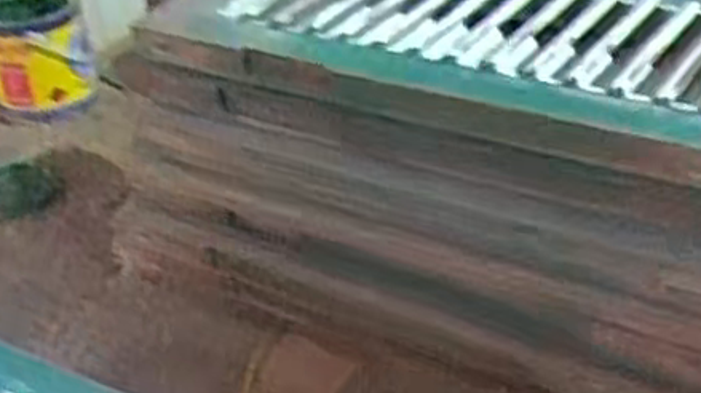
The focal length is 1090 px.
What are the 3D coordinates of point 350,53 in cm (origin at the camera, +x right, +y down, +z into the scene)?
(0.0, -13.1, 100.1)

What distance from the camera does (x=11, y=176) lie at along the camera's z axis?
4.980ft

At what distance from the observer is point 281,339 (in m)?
1.18

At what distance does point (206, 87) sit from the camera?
3.530 ft

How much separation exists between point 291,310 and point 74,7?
67.4 centimetres

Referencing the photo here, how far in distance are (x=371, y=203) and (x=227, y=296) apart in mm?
261

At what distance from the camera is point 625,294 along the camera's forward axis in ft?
2.86

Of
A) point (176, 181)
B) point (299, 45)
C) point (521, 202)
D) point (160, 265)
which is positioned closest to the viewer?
point (521, 202)

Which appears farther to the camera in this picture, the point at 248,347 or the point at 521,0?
the point at 248,347

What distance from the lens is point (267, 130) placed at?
106.0 centimetres

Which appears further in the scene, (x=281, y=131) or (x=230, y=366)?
(x=230, y=366)

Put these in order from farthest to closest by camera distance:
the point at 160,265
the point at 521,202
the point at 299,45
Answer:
the point at 160,265 → the point at 299,45 → the point at 521,202

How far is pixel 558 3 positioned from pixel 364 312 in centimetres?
35.6

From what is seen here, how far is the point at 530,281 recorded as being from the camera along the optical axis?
3.083 feet

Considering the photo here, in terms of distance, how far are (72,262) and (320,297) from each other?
0.46 meters

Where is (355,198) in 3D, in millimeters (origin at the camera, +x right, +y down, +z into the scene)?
(5, 2, 1022)

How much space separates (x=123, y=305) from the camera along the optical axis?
133.1 cm

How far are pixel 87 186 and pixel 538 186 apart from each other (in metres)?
0.82

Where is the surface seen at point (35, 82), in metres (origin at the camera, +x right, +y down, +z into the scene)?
(-0.461, -0.167, 1.634)

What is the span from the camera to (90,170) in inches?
61.42

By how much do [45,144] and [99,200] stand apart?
12.2 cm

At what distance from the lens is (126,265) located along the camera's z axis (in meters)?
1.35

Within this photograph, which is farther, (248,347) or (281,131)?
(248,347)
